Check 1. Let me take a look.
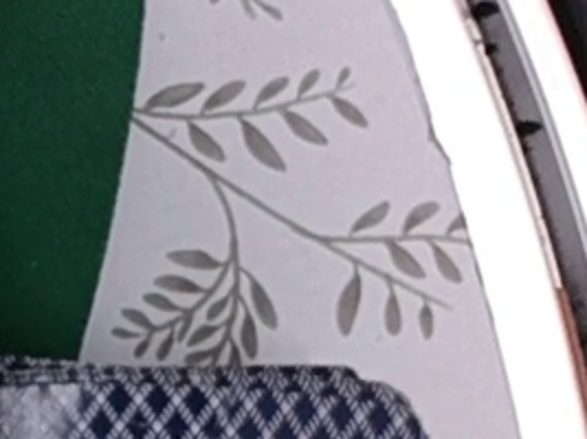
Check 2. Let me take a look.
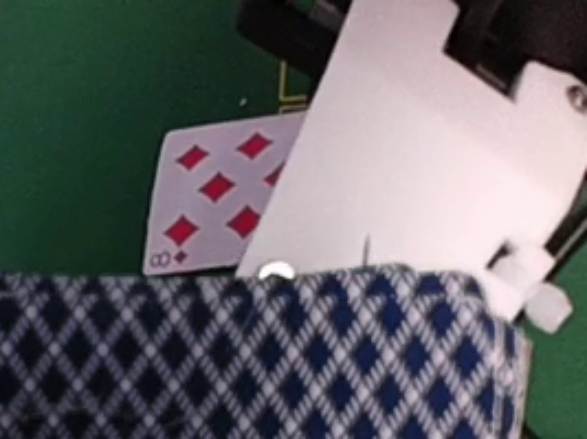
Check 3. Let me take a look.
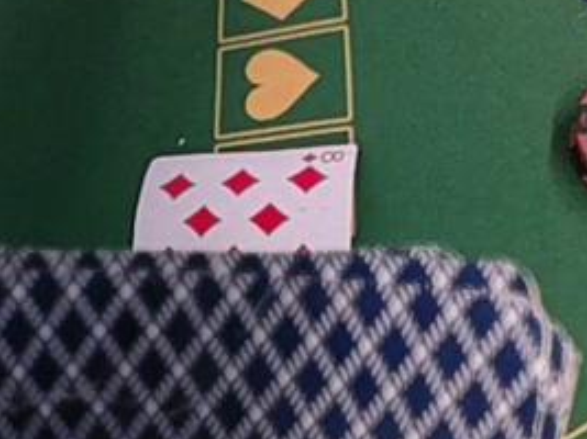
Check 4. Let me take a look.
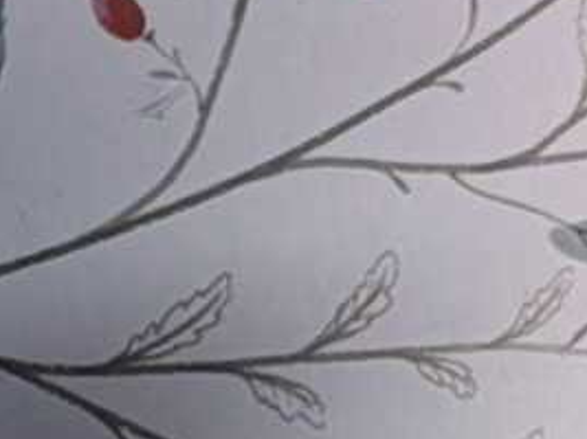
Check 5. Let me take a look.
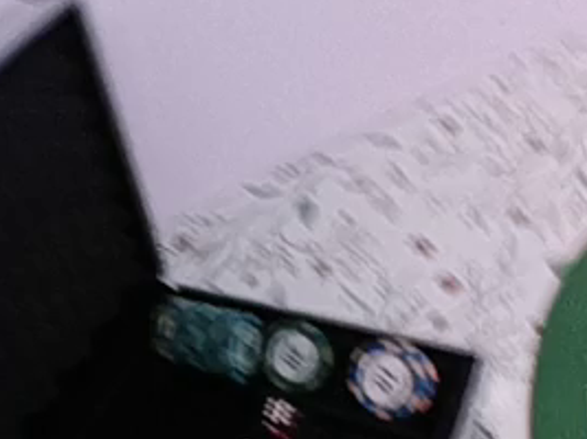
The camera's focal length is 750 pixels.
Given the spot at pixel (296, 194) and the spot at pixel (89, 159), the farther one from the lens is the spot at pixel (296, 194).
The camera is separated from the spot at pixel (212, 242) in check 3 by 27.3 centimetres.
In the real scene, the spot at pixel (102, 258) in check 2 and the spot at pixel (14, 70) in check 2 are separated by 11.6 centimetres, point to point.
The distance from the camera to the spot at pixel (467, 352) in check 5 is 39.4 centimetres.
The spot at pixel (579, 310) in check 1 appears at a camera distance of 12.9 centimetres.
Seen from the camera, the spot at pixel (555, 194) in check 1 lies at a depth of 13.1 centimetres.
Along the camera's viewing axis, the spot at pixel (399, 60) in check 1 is 11.0 centimetres out.
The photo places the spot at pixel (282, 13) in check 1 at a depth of 10.9 centimetres.
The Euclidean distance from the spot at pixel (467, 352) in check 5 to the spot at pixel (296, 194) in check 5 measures 22.4 centimetres.
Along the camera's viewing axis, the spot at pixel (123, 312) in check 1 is 10.0 centimetres out.
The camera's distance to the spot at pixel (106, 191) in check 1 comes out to 10.1 centimetres.
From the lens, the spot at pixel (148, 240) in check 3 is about 28.2 centimetres away.
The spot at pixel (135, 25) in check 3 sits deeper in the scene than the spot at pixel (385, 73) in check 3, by 4.9 centimetres.
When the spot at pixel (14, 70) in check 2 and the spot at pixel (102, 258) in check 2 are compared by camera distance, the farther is the spot at pixel (14, 70) in check 2.
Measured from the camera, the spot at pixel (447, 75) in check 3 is 27.2 centimetres away.
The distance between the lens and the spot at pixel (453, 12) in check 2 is 13.2 centimetres.
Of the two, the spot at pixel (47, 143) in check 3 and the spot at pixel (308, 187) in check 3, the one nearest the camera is the spot at pixel (308, 187) in check 3.
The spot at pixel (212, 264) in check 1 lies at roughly 10.3 centimetres from the camera.
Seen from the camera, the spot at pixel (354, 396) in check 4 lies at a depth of 9.4 centimetres.
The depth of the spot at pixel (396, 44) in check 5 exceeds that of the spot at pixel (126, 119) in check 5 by 8.5 centimetres.
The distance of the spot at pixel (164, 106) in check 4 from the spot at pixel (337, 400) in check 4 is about 4.3 centimetres.
